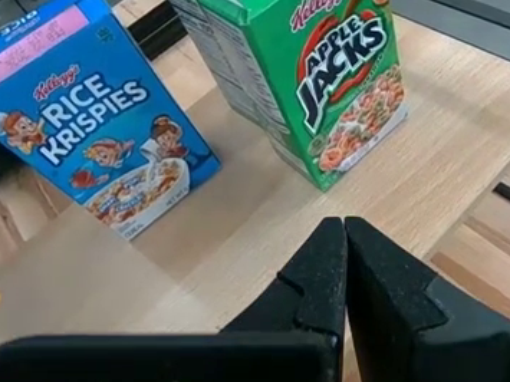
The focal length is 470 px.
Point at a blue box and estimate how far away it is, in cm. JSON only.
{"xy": [94, 132], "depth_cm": 22.7}
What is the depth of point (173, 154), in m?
0.262
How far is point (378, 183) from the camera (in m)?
0.261
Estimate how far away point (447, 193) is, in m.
0.246
